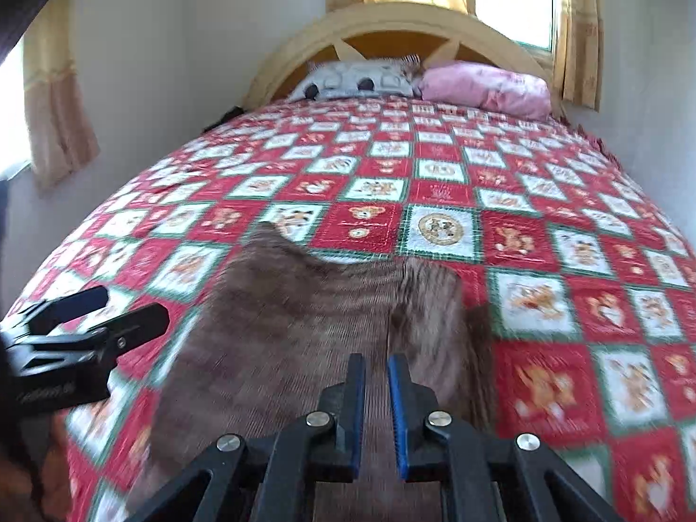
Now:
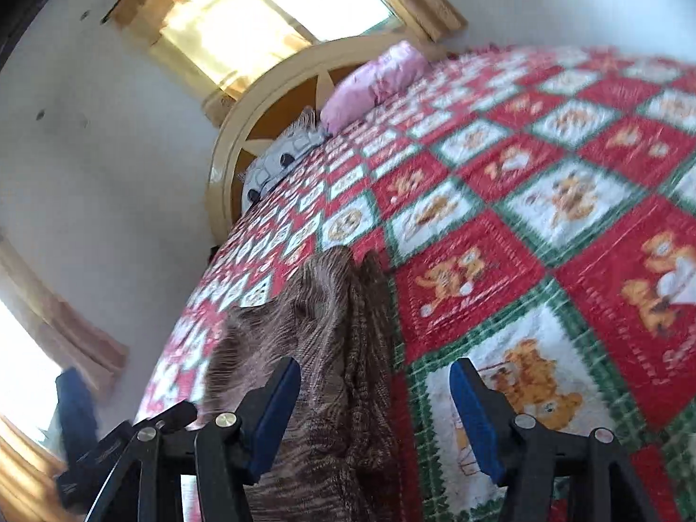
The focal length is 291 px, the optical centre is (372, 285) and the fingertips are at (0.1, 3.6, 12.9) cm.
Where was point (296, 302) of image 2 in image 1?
[392, 311]
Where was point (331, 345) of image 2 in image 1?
[453, 403]
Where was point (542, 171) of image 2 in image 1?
[626, 343]
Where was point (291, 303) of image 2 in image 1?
[383, 306]
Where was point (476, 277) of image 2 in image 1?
[566, 406]
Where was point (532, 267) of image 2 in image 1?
[601, 427]
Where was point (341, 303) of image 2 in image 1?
[462, 357]
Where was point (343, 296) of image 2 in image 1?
[463, 349]
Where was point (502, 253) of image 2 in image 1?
[585, 398]
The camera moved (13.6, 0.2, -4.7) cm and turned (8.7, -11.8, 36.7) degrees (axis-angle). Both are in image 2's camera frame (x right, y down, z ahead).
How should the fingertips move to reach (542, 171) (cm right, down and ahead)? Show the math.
In image 1: (626, 343)
Lens distortion: too large to triangulate
Depth ≈ 19.0 cm
Right of the camera ≈ 13.5 cm
Down from the camera ≈ -9.1 cm
From the fingertips = (right, down, depth) - fingertips = (13.5, -9.1, 19.0) - (0.1, 3.6, 12.9) = (13.4, -12.7, 6.1) cm
Between the fingers? no
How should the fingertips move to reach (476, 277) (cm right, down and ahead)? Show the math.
In image 1: (566, 406)
Lens distortion: too large to triangulate
Depth ≈ 16.7 cm
Right of the camera ≈ 6.2 cm
Down from the camera ≈ -0.5 cm
From the fingertips = (right, down, depth) - fingertips = (6.2, -0.5, 16.7) - (0.1, 3.6, 12.9) = (6.1, -4.1, 3.8) cm
Between the fingers? no
